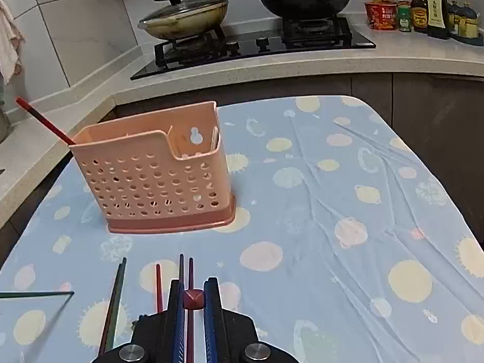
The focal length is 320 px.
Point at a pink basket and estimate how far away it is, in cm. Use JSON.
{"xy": [154, 170], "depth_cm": 37.0}
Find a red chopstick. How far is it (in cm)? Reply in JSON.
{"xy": [28, 108], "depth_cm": 33.3}
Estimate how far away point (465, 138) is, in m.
0.690
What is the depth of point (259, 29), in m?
1.158
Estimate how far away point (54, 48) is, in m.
0.824
